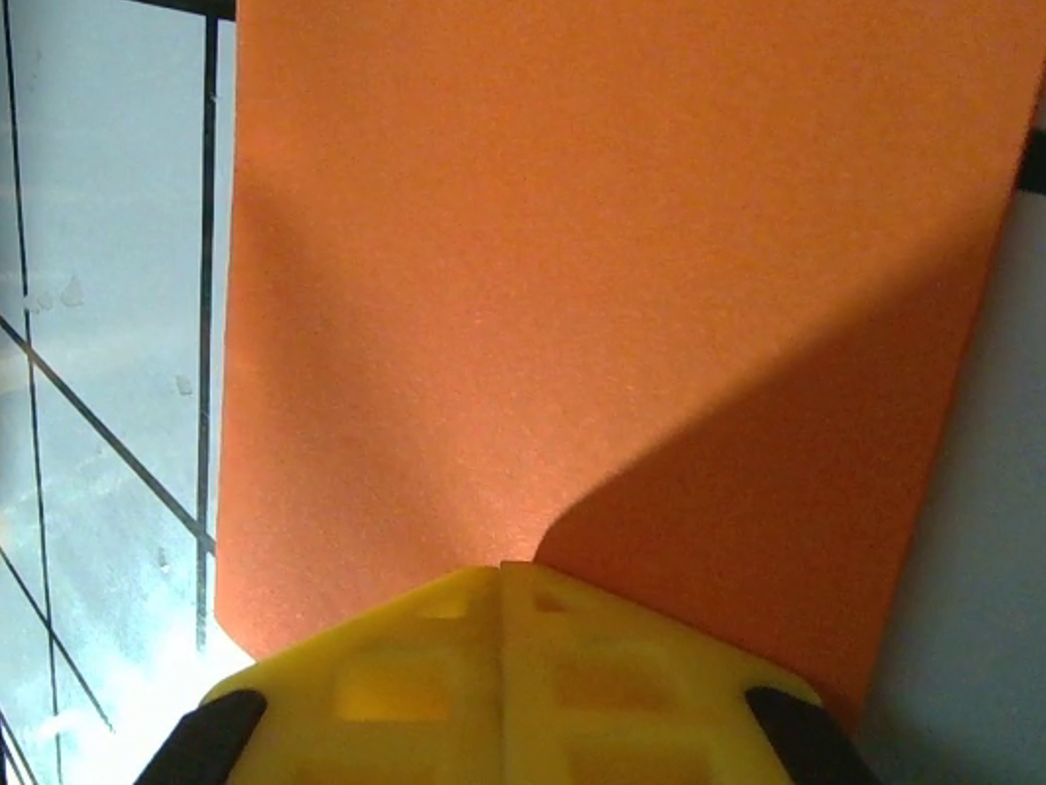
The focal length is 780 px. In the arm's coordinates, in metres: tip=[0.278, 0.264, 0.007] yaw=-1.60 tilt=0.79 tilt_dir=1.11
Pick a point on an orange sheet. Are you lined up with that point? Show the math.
Orange sheet: pixel (630, 138)
Spot straight below the gripper: (513, 601)
Error right in the image ≈ 0.017 m
Error up in the image ≈ 0.055 m
Image right, in the arm's axes = (cos(yaw), sin(yaw)) = (cos(-1.60), sin(-1.60)) = (-0.029, -1.000)
Image up, in the arm's axes = (-sin(yaw), cos(yaw)) = (1.000, -0.029)
Move = error right × image right + error up × image up = 0.017 × (-0.029, -1.000) + 0.055 × (1.000, -0.029) = (0.055, -0.019) m
New position = tip + move = (0.278, 0.264) + (0.055, -0.019) = (0.333, 0.245) m
Distance to move = √(0.055² + (-0.019)²) = 0.058 m
Lined up (within 0.02 m)? 0.058 ≥ 0.02, so no
